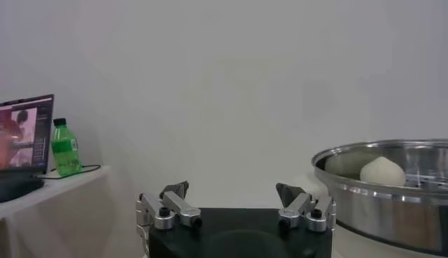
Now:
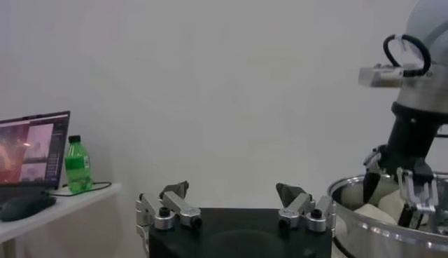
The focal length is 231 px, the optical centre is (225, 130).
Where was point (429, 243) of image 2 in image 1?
[403, 197]
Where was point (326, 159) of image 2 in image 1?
[313, 134]
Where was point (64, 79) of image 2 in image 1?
[45, 62]
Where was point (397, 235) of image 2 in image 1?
[375, 193]
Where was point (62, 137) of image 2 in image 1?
[47, 122]
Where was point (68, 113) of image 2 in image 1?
[51, 96]
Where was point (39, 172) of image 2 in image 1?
[26, 158]
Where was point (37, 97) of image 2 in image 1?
[18, 82]
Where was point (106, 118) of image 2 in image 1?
[92, 102]
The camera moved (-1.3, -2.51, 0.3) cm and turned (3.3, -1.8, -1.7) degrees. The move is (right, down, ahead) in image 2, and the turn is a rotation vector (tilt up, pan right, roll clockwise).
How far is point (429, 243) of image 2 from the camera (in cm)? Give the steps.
Match in image 1: (403, 197)
Lens distortion: small
Without the rotation = (403, 197) rotated by (-3.3, 1.8, 1.7) degrees = (416, 219)
Shift in y = 219 - 243 = -24 px
Pixels from centre = 219 - 130 = 89 px
Depth = (focal length * move down - pixels from centre * move ahead) / shift = (231 * (-2.51) - 89 * 0.3) / (-24) = (-579.81 - 26.7) / (-24) = -606.51 / (-24) = 25.3 cm
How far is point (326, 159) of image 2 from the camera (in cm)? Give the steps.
Match in image 1: (313, 134)
Lens distortion: small
Without the rotation = (313, 134) rotated by (-3.3, 1.8, 1.7) degrees = (321, 150)
Shift in y = 150 - 159 = -9 px, too small to triangulate
Depth by eye: about 67.4 cm
